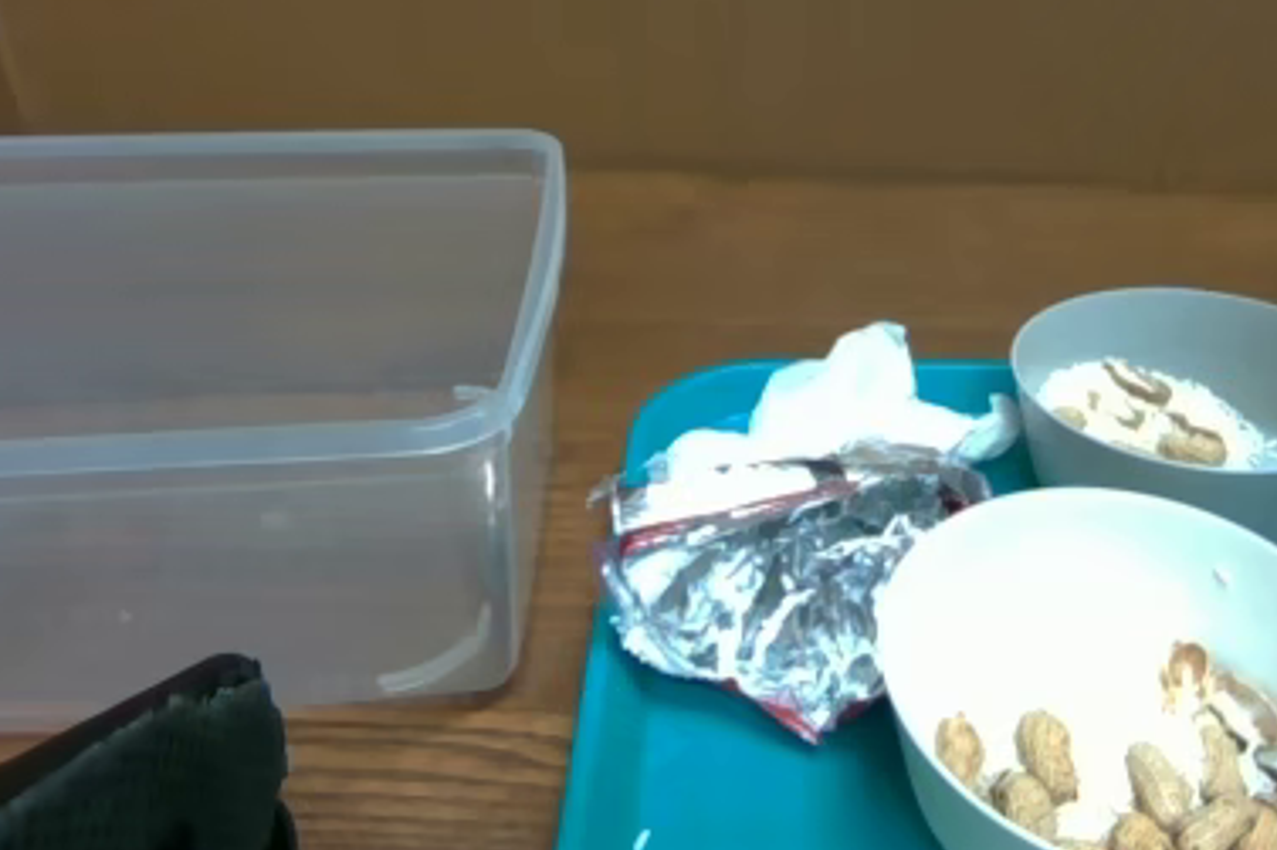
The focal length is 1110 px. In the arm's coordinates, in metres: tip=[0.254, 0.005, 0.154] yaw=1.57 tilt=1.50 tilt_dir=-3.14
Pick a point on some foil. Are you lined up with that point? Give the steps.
Foil: pixel (753, 550)
Going straight down, the gripper lands: below the picture
Offset right in the picture ≈ -0.009 m
Offset up in the picture ≈ 0.170 m
Picture right, in the arm's axes = (cos(yaw), sin(yaw)) = (cos(1.57), sin(1.57)) = (0.001, 1.000)
Picture up, in the arm's axes = (-sin(yaw), cos(yaw)) = (-1.000, 0.001)
Move = offset right * picture right + offset up * picture up = -0.009 * (0.001, 1.000) + 0.170 * (-1.000, 0.001) = (-0.170, -0.009) m
Goal = tip + move = (0.254, 0.005) + (-0.170, -0.009) = (0.084, -0.004) m
Length of the move = sqrt((-0.170)^2 + (-0.009)^2) = 0.170 m
Lined up (within 0.02 m)? 0.170 >= 0.02, so no
